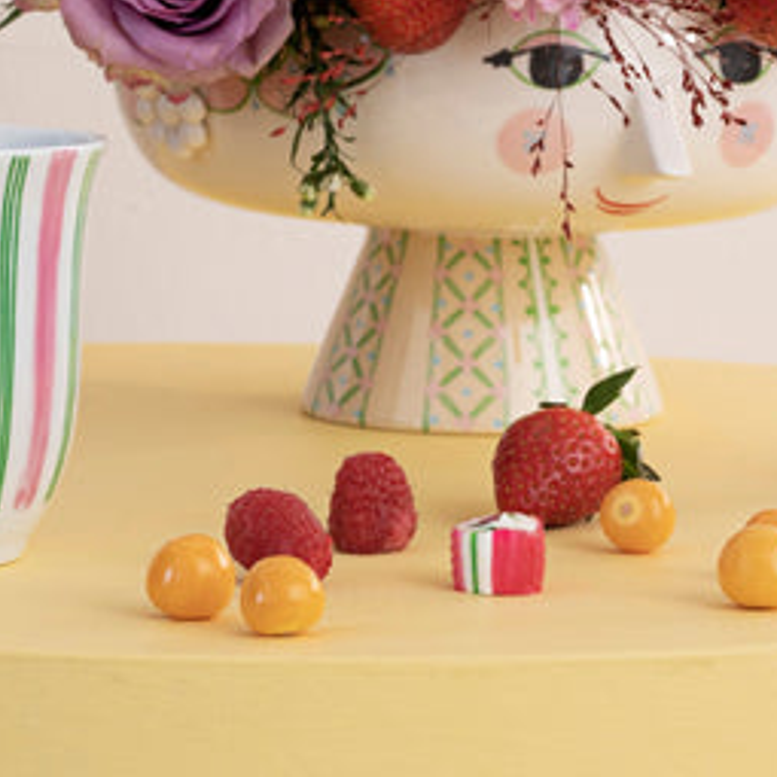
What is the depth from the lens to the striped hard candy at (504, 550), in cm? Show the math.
Edges: (450, 555), (546, 555)
Physical size across the view ≈ 2.2 cm
Size in the image = 546 − 450 = 96 px
Focal length ≈ 3980 px
Distance from the camera = focal length × physical size / size in the image = 3980 × 2.2 / 96 = 91.2 cm
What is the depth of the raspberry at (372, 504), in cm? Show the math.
Edges: (372, 451), (372, 556)
Physical size across the view ≈ 2.6 cm
Size in the image = 556 − 451 = 105 px
Distance from the camera = focal length × physical size / size in the image = 3980 × 2.6 / 105 = 98.6 cm
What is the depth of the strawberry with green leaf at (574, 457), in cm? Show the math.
Edges: (494, 497), (637, 431)
Physical size across the view ≈ 4.0 cm
Size in the image = √((637 − 494)² + (497 − 431)²) = 157 px
Distance from the camera = focal length × physical size / size in the image = 3980 × 4.0 / 157 = 101.4 cm
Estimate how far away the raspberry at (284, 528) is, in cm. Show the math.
Edges: (223, 537), (330, 537)
Physical size across the view ≈ 2.5 cm
Size in the image = 330 − 223 = 107 px
Distance from the camera = focal length × physical size / size in the image = 3980 × 2.5 / 107 = 93.0 cm
